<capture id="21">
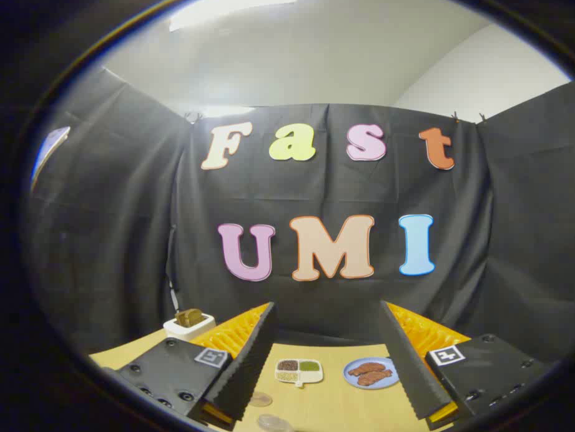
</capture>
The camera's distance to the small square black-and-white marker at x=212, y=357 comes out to 65 mm.
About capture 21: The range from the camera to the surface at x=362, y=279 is 767 mm.
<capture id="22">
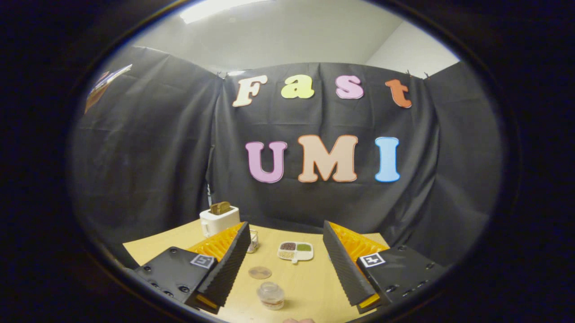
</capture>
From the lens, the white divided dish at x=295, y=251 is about 545 mm away.
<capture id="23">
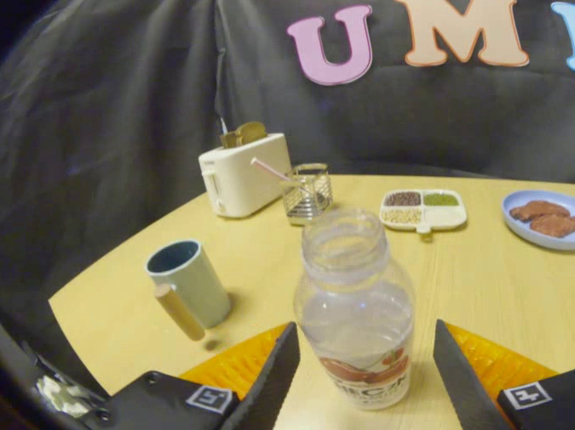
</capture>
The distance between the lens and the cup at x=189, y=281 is 319 mm.
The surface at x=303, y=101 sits 882 mm from the camera.
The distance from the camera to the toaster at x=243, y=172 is 620 mm.
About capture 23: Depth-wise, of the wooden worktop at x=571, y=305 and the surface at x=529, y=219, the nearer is the wooden worktop at x=571, y=305.
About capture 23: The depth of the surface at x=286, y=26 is 776 mm.
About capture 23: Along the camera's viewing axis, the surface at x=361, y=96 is 746 mm out.
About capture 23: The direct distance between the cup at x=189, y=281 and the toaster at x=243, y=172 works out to 360 mm.
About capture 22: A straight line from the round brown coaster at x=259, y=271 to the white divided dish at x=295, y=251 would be 196 mm long.
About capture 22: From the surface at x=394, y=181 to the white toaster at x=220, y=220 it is 966 mm.
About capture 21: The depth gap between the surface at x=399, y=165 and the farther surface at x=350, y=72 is 229 mm.
